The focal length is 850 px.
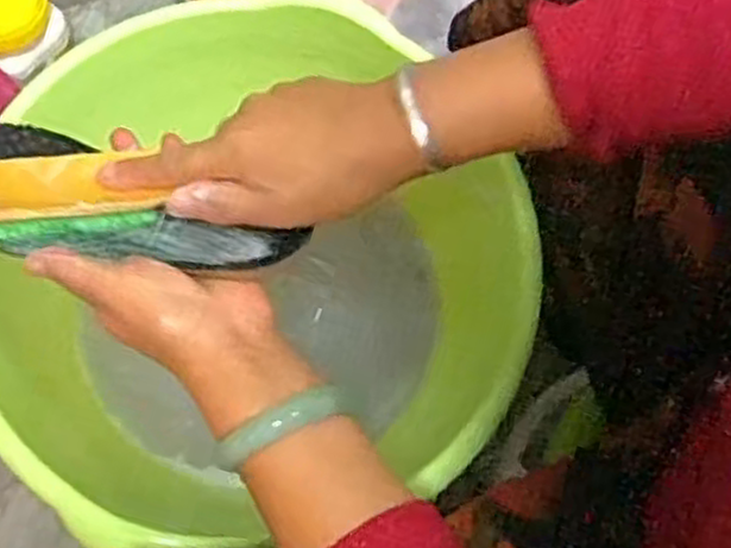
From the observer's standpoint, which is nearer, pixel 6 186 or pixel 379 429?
pixel 6 186

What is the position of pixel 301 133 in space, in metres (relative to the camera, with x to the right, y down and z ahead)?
(-0.030, -0.065, 0.391)

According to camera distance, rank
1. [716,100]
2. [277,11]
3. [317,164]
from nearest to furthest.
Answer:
[716,100] < [317,164] < [277,11]

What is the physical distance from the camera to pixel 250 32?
0.581 metres

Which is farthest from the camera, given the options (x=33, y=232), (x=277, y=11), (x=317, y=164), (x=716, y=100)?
(x=277, y=11)

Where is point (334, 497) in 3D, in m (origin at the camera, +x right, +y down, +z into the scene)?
(-0.013, 0.092, 0.354)

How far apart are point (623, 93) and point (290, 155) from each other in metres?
0.149

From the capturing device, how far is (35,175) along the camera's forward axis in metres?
0.425

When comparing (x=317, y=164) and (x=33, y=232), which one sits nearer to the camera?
(x=317, y=164)

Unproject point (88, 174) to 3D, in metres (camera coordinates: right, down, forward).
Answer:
(-0.139, -0.050, 0.422)

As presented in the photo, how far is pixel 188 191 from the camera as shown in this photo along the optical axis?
402 millimetres

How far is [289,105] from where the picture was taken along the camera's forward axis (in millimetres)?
397

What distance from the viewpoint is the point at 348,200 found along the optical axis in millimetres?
387

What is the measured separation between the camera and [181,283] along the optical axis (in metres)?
0.393

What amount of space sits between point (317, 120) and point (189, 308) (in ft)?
0.341

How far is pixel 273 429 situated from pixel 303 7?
314 mm

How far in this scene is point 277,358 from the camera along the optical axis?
386mm

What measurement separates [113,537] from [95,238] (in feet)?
0.521

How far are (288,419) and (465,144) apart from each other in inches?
5.63

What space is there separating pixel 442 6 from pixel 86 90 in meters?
0.480

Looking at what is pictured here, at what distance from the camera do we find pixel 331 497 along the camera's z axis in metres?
0.354

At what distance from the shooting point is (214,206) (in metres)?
0.400

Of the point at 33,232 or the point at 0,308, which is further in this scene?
the point at 0,308
